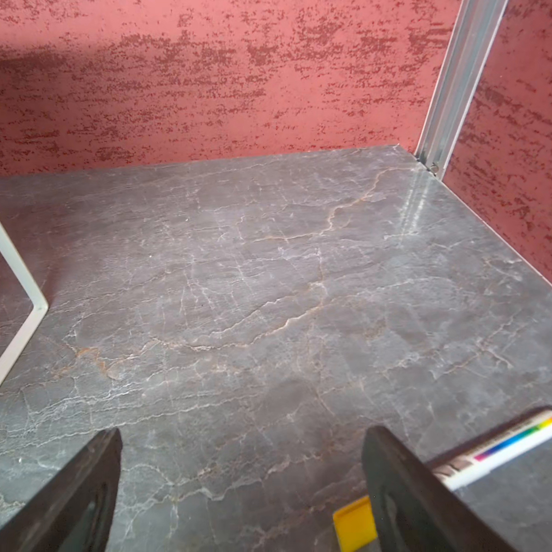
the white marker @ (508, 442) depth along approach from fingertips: 4.1 cm.
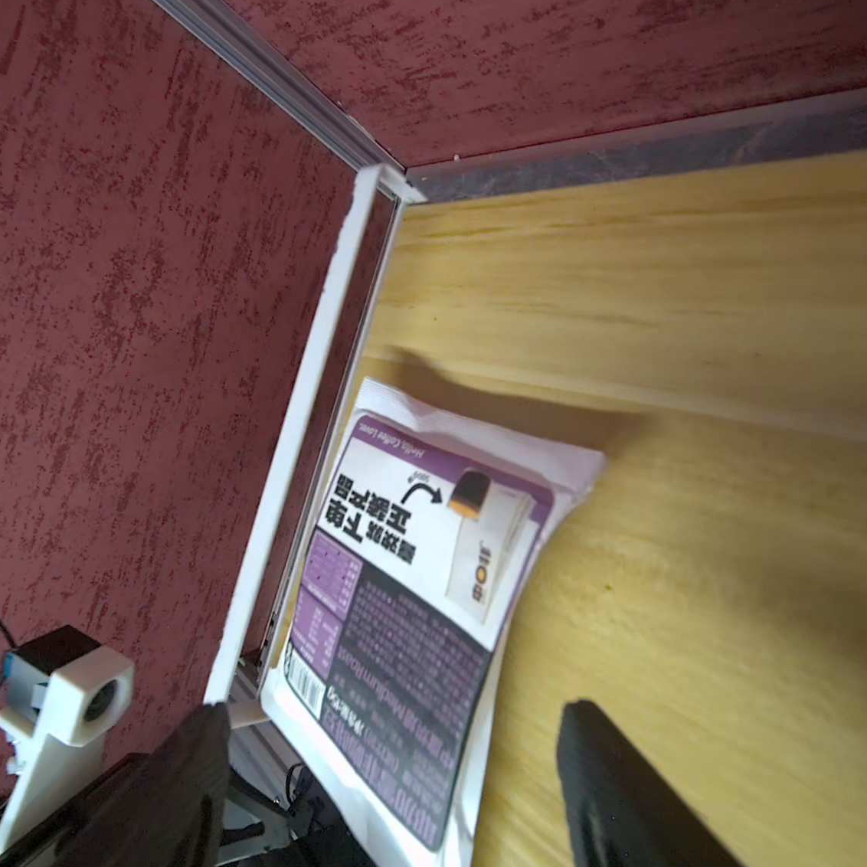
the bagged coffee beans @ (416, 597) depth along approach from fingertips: 5.3 cm.
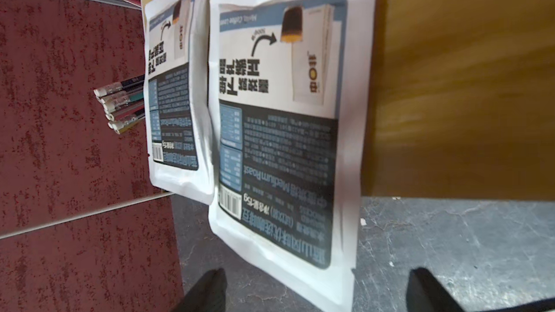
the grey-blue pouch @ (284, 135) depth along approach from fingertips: 4.4 cm.
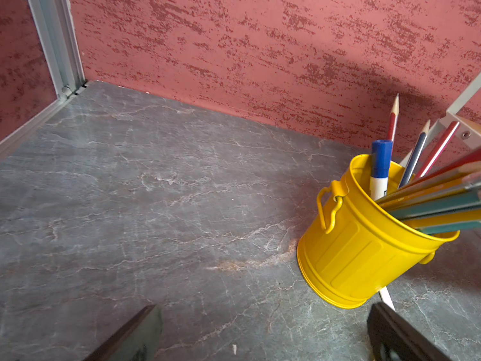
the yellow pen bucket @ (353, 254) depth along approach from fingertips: 7.6 cm.
